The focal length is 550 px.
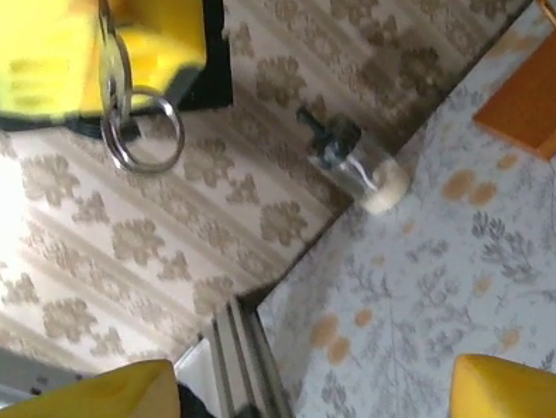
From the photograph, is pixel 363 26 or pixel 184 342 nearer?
pixel 363 26

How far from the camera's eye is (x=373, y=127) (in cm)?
75.4

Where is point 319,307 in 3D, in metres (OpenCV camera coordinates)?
(0.046, 0.107, 0.611)

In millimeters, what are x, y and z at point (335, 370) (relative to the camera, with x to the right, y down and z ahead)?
(54, 151, 526)

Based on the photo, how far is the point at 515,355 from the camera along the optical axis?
38.2 centimetres

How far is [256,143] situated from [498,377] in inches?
26.09

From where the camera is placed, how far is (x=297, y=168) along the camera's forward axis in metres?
0.753

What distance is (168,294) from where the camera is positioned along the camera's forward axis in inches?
30.58

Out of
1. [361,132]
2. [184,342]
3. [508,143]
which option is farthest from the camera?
[184,342]

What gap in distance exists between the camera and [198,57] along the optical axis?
0.377 ft

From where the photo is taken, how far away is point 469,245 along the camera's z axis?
486mm

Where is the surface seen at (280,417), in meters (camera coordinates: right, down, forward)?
(0.003, 0.201, 0.548)

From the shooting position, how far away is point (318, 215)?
0.782 metres

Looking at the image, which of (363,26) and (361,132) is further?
(363,26)

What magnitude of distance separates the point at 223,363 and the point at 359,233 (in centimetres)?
23.8

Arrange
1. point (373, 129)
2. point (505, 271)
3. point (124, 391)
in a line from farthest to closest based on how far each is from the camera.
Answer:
1. point (373, 129)
2. point (505, 271)
3. point (124, 391)

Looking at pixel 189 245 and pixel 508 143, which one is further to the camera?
pixel 189 245

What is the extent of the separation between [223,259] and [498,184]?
0.402 metres

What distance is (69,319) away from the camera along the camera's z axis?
0.759 m

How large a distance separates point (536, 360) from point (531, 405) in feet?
1.107

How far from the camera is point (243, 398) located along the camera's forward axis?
0.619m

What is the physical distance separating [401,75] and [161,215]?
374 mm

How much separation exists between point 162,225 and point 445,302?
16.02 inches
